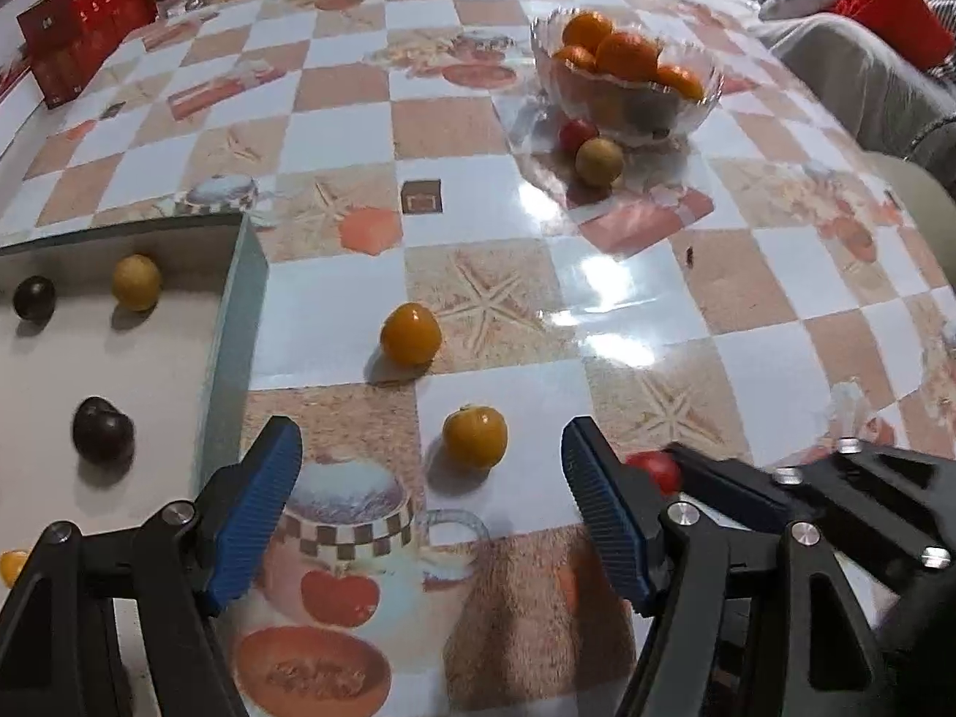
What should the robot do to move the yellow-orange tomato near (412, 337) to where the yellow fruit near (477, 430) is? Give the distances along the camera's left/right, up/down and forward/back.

0.021 metres to the right, 0.028 metres down, 0.020 metres back

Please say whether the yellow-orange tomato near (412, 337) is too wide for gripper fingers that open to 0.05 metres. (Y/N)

N

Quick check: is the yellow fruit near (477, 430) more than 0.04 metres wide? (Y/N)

N

